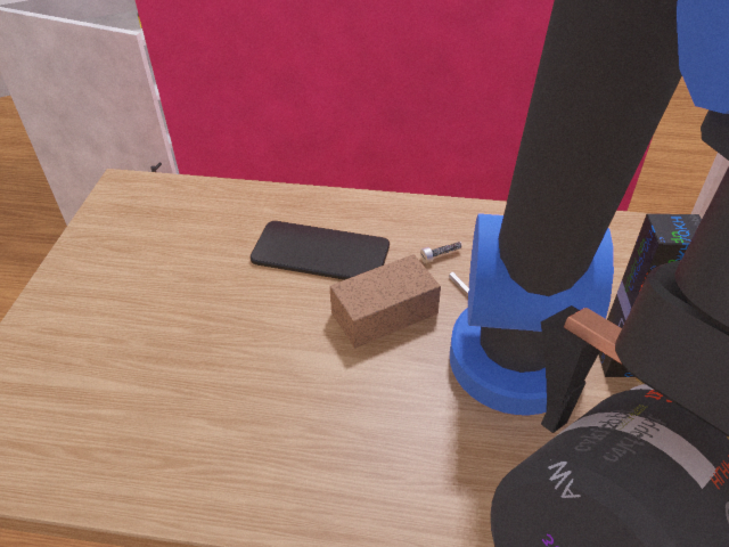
Q1. is the box at (384, 300) nearer to camera compared to point (566, 520)
Reply YES or NO.
A1. NO

Q2. Given 40 centimetres, is the bolt at (439, 251) nearer the camera than that? Reply YES or NO.
A2. NO

Q3. Quick one: depth of point (631, 298) in centimeters?
A3. Somewhere near 61.7 centimetres.

Q4. I'm trying to tell which is farther from the camera, the phone at (318, 250) or point (641, 270).
A4. The phone at (318, 250) is more distant.

Q5. How far from the camera would you say point (441, 47) is in centimeters?
A5. The depth is 99.1 centimetres.

Q6. the depth at point (279, 234) in centimeters?
A6. 83.8 centimetres from the camera.

Q7. what depth is point (478, 398) at
In centimeters, please.
A7. About 66.2 centimetres from the camera.

Q8. Kindly provide the distance between the box at (384, 300) and the phone at (318, 250). In centimeters, please.
A8. approx 14.6 centimetres

